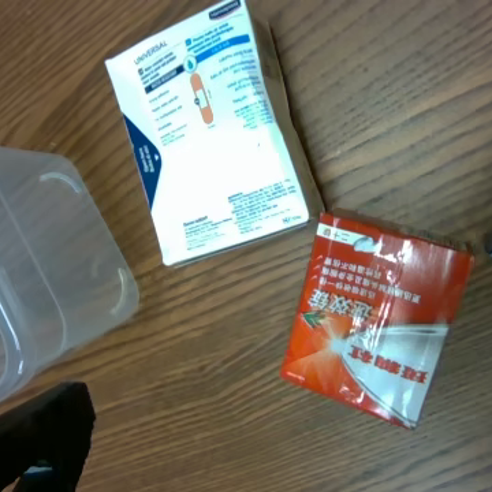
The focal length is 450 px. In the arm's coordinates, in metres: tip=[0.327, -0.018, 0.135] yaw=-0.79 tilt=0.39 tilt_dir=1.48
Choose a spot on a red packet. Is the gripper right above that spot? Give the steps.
Red packet: at (384, 286)
Where the gripper would land: (362, 288)
Offset right in the picture ≈ 0.010 m
Offset up in the picture ≈ 0.001 m
Picture right, in the arm's axes = (cos(yaw), sin(yaw)) = (cos(-0.79), sin(-0.79)) = (0.704, -0.710)
Picture up, in the arm's axes = (-sin(yaw), cos(yaw)) = (0.710, 0.704)
Move = offset right × picture right + offset up × picture up = 0.010 × (0.704, -0.710) + 0.001 × (0.710, 0.704) = (0.008, -0.006) m
Target = tip + move = (0.327, -0.018) + (0.008, -0.006) = (0.335, -0.024) m
Distance to move = √(0.008² + (-0.006)²) = 0.010 m
Lined up (within 0.02 m)? 0.010 < 0.02, so yes
